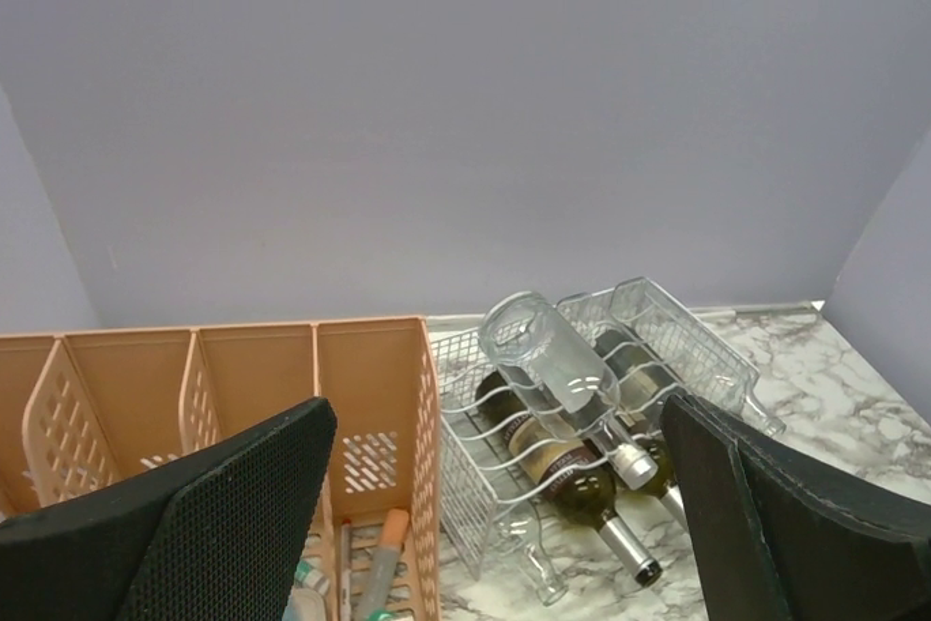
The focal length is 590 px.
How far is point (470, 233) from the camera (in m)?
0.827
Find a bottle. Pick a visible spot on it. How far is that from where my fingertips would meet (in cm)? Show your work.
Where the fingertips would meet: at (500, 408), depth ≈ 14.9 cm
Bottle: at (581, 490), depth ≈ 61.3 cm
Forward = object depth - fingertip depth = 61.3 - 14.9 = 46.4 cm
Right of the fingertips ≈ 6.2 cm
Down from the fingertips ≈ 14.4 cm
Straight-line distance = sqrt(forward^2 + right^2 + down^2) = sqrt(46.4^2 + 6.2^2 + 14.4^2) = 49.0 cm
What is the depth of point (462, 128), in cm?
72.5
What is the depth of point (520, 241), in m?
0.859
